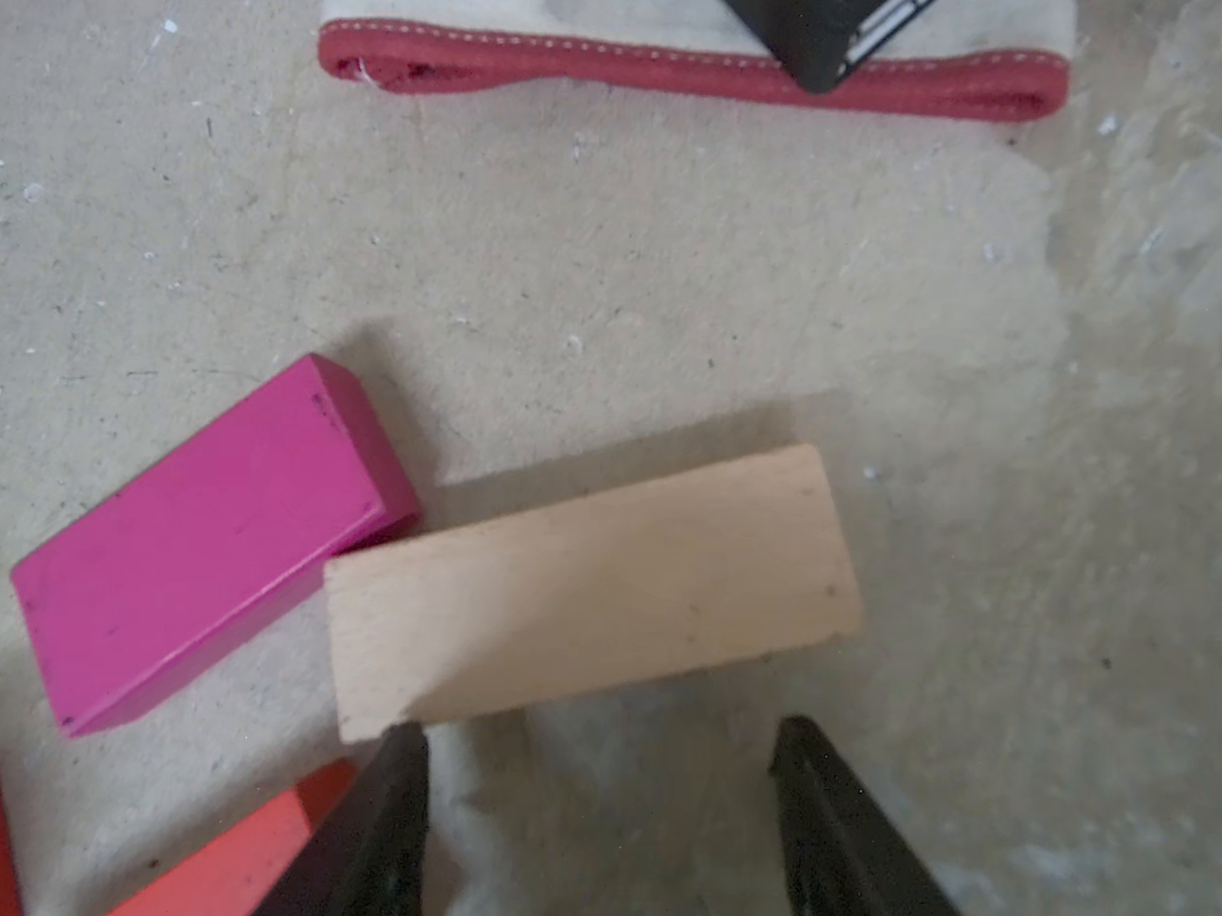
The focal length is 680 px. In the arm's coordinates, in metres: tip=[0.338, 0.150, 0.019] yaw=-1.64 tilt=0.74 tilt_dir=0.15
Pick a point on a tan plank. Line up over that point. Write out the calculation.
Tan plank: at (689, 572)
Going straight down, the gripper lands at: (601, 746)
Offset right in the picture: about 0.015 m
Offset up in the picture: about 0.024 m
Picture right, in the arm's axes = (cos(yaw), sin(yaw)) = (cos(-1.64), sin(-1.64)) = (-0.069, -0.998)
Picture up, in the arm's axes = (-sin(yaw), cos(yaw)) = (0.998, -0.069)
Move = offset right * picture right + offset up * picture up = 0.015 * (-0.069, -0.998) + 0.024 * (0.998, -0.069) = (0.023, -0.017) m
Target = tip + move = (0.338, 0.150) + (0.023, -0.017) = (0.361, 0.133) m
Distance to move = sqrt(0.023^2 + (-0.017)^2) = 0.029 m
Lined up before moving (within 0.02 m)? 0.029 >= 0.02, so no
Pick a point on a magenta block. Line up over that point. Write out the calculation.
Magenta block: at (173, 572)
Going straight down, the gripper lands at: (601, 746)
Offset right in the picture: about -0.063 m
Offset up in the picture: about 0.025 m
Picture right, in the arm's axes = (cos(yaw), sin(yaw)) = (cos(-1.64), sin(-1.64)) = (-0.069, -0.998)
Picture up, in the arm's axes = (-sin(yaw), cos(yaw)) = (0.998, -0.069)
Move = offset right * picture right + offset up * picture up = -0.063 * (-0.069, -0.998) + 0.025 * (0.998, -0.069) = (0.029, 0.061) m
Target = tip + move = (0.338, 0.150) + (0.029, 0.061) = (0.367, 0.211) m
Distance to move = sqrt(0.029^2 + 0.061^2) = 0.068 m
Lined up before moving (within 0.02 m)? 0.068 >= 0.02, so no
